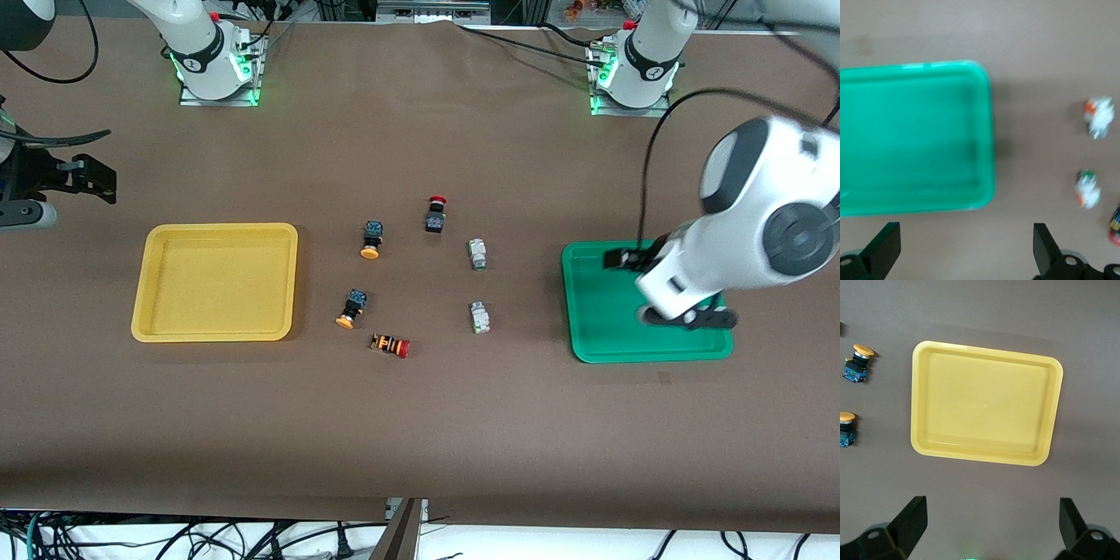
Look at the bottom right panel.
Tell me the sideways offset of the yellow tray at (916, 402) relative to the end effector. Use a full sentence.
Relative to the jaws, the side-to-side position of the yellow tray at (916, 402) is 20.3 cm to the left.
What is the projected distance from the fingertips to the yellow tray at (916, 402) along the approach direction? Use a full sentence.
Looking down the gripper's axis, the fingertips are behind the yellow tray at (916, 402) by 36.4 cm.
